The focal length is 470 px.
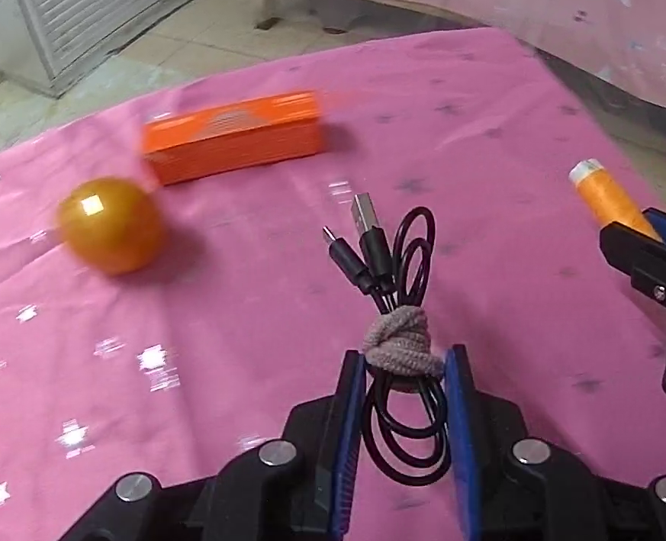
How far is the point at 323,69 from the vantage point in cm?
27.2

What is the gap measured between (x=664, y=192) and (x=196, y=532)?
59.26 inches

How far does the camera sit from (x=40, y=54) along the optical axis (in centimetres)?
137.8

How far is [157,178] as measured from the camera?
222 millimetres

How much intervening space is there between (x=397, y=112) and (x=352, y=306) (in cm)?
12.1

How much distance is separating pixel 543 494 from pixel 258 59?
1.71 meters

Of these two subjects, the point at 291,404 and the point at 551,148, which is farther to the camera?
the point at 551,148

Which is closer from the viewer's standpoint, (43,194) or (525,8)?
(43,194)

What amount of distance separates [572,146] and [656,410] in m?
0.15

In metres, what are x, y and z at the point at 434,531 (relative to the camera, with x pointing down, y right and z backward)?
(0.089, 0.031, -0.139)

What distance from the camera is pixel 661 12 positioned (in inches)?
35.63

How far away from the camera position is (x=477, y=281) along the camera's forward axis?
19.0cm

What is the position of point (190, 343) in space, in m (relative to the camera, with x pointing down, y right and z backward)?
(0.030, -0.058, -0.182)

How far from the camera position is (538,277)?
189mm

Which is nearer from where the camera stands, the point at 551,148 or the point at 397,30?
the point at 551,148

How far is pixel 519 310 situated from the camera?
0.595ft

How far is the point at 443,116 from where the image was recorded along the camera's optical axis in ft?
0.80
